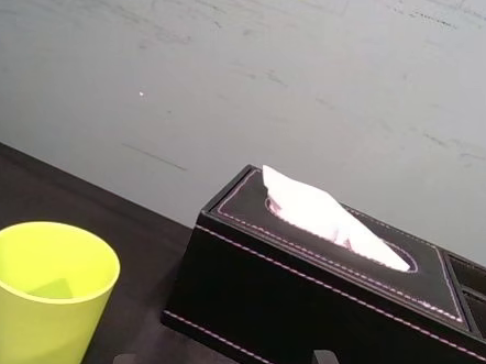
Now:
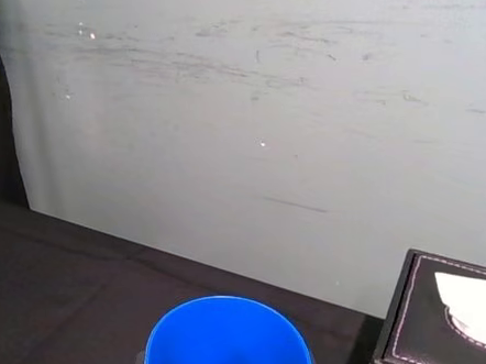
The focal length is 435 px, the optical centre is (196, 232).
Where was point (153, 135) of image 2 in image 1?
[32, 61]
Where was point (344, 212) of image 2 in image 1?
[202, 174]
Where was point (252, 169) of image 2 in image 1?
[126, 117]
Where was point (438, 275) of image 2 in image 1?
[265, 169]
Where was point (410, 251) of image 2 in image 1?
[249, 165]
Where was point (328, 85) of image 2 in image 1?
[210, 49]
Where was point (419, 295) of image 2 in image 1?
[249, 187]
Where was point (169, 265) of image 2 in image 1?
[25, 162]
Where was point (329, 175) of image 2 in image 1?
[195, 135]
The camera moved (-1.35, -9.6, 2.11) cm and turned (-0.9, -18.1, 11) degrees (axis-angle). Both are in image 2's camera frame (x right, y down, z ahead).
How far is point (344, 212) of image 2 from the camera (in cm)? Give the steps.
Match in image 1: (202, 174)
Lens distortion: small
Corrected for the turn = (202, 174) rotated by (0.9, 18.1, -11) degrees = (331, 150)
Parallax in y = 150 − 212 = -62 px
Pixels from centre = 150 − 232 = -82 px
Depth = (focal length × move down − pixels from centre × move ahead) ÷ parallax = (435 × (-9.6) − (-82) × 2.11) ÷ (-62) = (-4176 − (-173.02)) ÷ (-62) = -4002.98 ÷ (-62) = 64.6 cm
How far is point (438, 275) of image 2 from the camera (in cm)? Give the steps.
Match in image 1: (265, 169)
Lens distortion: small
Corrected for the turn = (265, 169) rotated by (0.9, 18.1, -11) degrees = (402, 128)
Parallax in y = 128 − 275 = -147 px
Pixels from centre = 128 − 232 = -104 px
Depth = (focal length × move down − pixels from centre × move ahead) ÷ parallax = (435 × (-9.6) − (-104) × 2.11) ÷ (-147) = (-4176 − (-219.44)) ÷ (-147) = -3956.56 ÷ (-147) = 26.9 cm
